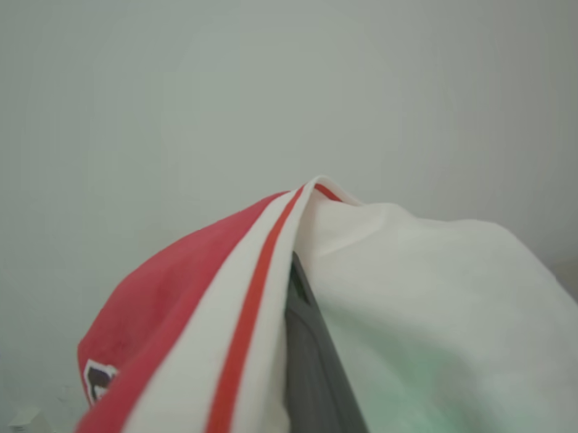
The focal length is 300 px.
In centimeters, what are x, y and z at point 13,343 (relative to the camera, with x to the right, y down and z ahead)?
(-70.2, 32.2, 68.7)

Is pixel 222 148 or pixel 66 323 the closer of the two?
pixel 222 148

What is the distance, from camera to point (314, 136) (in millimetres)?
526

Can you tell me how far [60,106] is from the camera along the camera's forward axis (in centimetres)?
56.5

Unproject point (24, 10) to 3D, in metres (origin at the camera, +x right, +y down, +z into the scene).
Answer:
(-0.479, -0.377, 0.523)

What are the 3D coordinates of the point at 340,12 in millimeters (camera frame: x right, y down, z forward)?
(76, -311, 476)

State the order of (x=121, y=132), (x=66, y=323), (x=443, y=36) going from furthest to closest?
(x=66, y=323) > (x=121, y=132) > (x=443, y=36)

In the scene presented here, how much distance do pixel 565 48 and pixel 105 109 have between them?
2.489 feet

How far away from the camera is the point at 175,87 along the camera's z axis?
0.53 m

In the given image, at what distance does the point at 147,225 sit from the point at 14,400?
0.65 meters

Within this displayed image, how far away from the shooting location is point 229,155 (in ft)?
1.81

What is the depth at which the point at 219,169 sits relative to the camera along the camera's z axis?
0.56m

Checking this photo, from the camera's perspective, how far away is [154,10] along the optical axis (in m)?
0.50

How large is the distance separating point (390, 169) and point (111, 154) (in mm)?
524

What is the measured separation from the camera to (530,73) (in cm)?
46.2

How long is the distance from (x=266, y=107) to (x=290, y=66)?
73 mm

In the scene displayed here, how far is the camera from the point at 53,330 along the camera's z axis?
2.185ft

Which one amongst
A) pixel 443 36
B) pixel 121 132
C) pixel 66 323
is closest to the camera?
pixel 443 36

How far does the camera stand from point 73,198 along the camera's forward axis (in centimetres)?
61.3

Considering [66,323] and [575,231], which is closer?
[575,231]

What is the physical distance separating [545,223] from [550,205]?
32 millimetres

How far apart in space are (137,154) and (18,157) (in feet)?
0.92

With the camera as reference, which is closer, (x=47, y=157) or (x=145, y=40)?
(x=145, y=40)
